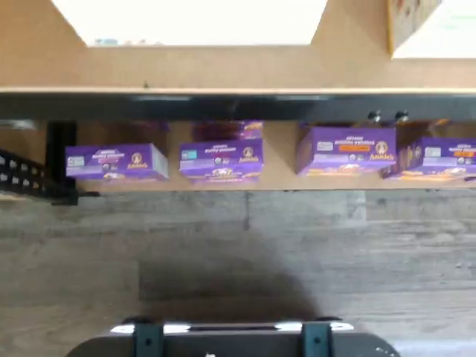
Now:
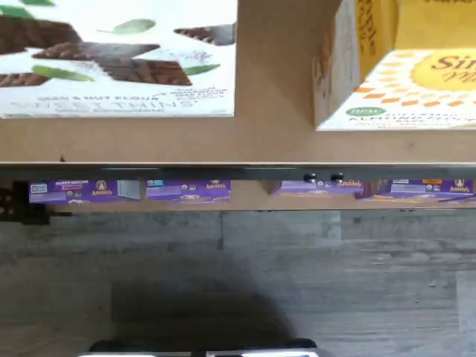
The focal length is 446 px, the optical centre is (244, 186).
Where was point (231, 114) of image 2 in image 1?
[308, 44]
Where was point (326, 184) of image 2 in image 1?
[358, 158]
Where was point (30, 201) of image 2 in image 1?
[67, 174]
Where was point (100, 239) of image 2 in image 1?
[127, 219]
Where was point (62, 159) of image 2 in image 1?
[145, 85]
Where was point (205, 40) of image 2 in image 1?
out of view
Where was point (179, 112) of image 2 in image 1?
[261, 38]
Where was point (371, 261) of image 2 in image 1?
[396, 241]
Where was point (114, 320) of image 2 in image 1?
[141, 299]
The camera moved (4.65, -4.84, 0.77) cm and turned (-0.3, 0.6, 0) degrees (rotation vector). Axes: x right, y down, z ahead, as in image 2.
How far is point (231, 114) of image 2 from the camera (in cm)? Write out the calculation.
In image 1: (308, 44)
Lens distortion: small
With the camera's turn undone = (308, 44) rotated by (0.3, -0.6, 0) degrees = (303, 42)
Disparity in x = 303 - 231 = 72 px
Pixels from centre = 303 - 244 = 59 px
Depth = (focal length × move right - pixels from centre × move ahead) / disparity = (446 × 4.65 - 59 × 0.77) / 72 = (2073.9 - 45.43) / 72 = 2028.47 / 72 = 28.2 cm
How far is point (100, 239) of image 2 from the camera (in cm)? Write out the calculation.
In image 1: (127, 219)
Lens distortion: small
With the camera's turn undone = (127, 219) rotated by (0.3, -0.6, 0) degrees = (122, 217)
Disparity in x = 122 - 100 = 22 px
Pixels from centre = 122 - 244 = -122 px
Depth = (focal length × move right - pixels from centre × move ahead) / disparity = (446 × 4.65 - (-122) × 0.77) / 22 = (2073.9 - (-93.94)) / 22 = 2167.84 / 22 = 98.5 cm
